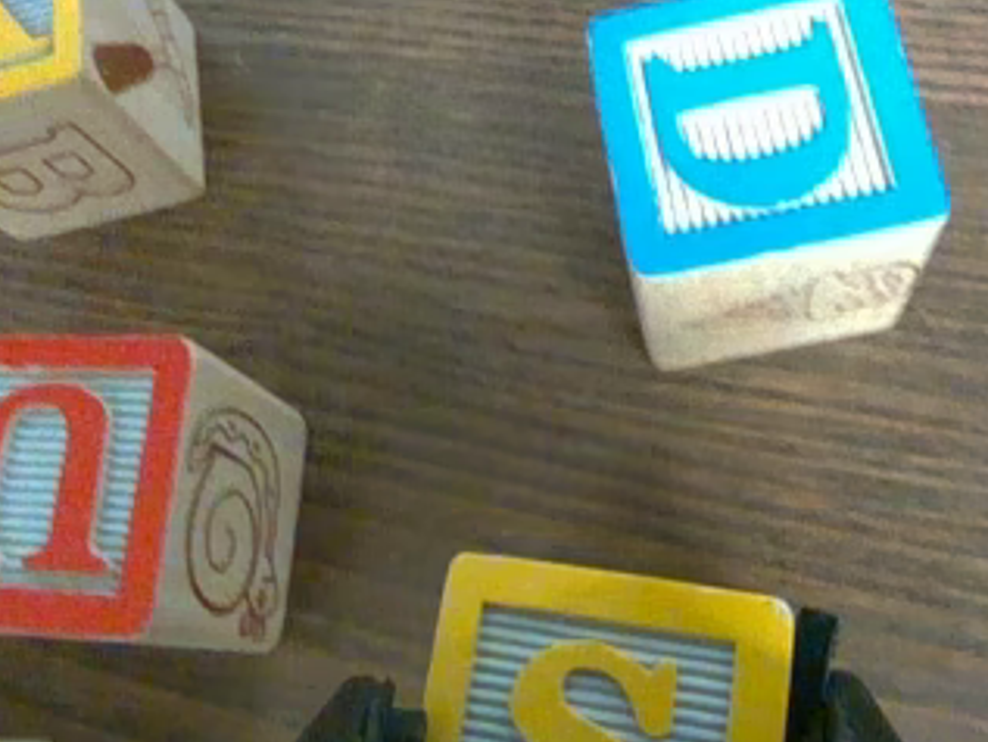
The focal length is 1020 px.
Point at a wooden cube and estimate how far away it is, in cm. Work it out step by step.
Location: (104, 484)
Opposite edges: (86, 636), (108, 338)
Size in the image = √((108 - 86)² + (636 - 338)²) = 299 px
Physical size ≈ 3.0 cm
Distance from the camera = focal length · physical size / size in the image = 1020 · 3.0 / 299 = 10.2 cm
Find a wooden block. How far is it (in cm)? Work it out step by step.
Location: (762, 123)
Opposite edges: (617, 198), (928, 130)
Size in the image = √((928 - 617)² + (198 - 130)²) = 318 px
Physical size ≈ 3.0 cm
Distance from the camera = focal length · physical size / size in the image = 1020 · 3.0 / 318 = 9.6 cm
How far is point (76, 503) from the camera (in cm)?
10.0
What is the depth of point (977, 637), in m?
0.111
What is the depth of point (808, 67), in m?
0.101
